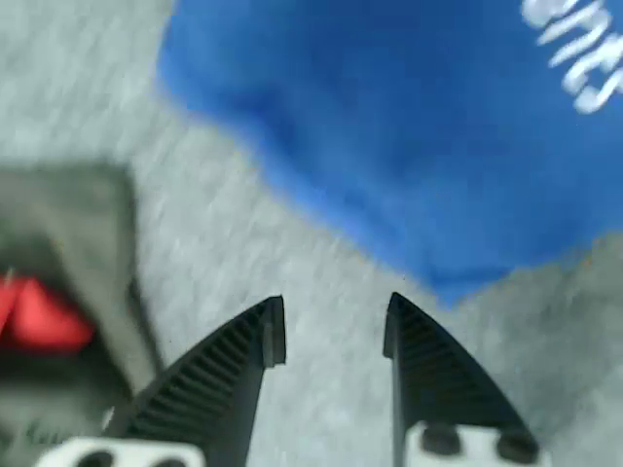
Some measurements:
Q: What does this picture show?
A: A close view past two dark ridged gripper fingers shows a blue cloth item with white lettering on a grey surface, with a dark grey-green item and something red at the left.
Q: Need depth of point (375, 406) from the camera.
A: 215 millimeters
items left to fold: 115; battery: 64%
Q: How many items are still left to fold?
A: 115 items
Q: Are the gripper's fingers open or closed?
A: The gripper's fingers are open, with a gap between them.
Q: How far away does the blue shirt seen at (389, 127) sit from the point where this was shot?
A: 180 millimeters
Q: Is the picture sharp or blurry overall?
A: Blurry overall
